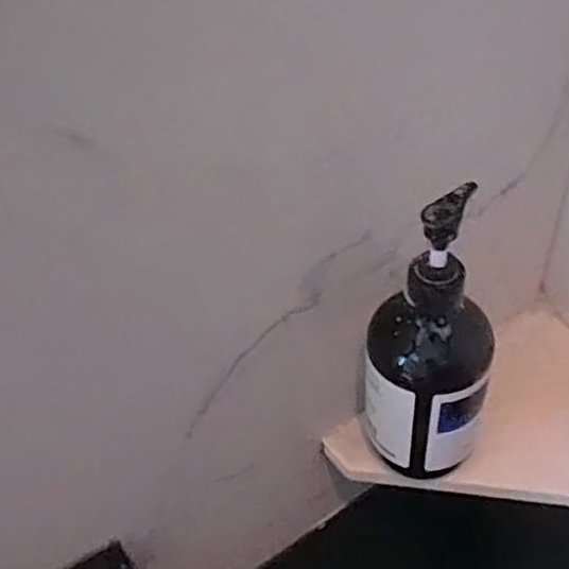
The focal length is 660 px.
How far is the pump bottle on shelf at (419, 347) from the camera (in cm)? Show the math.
Edge pixels: (448, 191), (430, 479)
Physical span ≈ 16.6 cm
Span in pixels = √((448 - 430)² + (479 - 191)²) = 289 px
Distance from the camera = focal length · physical span / span in pixels = 660 · 16.6 / 289 = 37.9 cm
